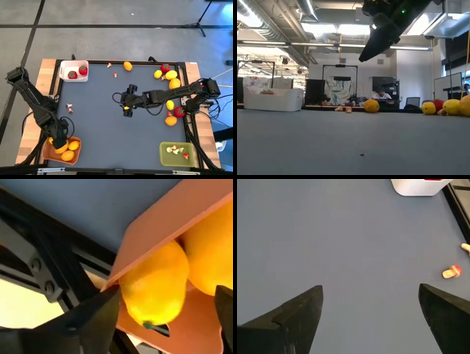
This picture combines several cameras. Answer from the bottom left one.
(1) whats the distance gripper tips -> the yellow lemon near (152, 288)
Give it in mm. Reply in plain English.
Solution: Straight-line range from the fingertips to the yellow lemon near (152, 288): 6 mm.
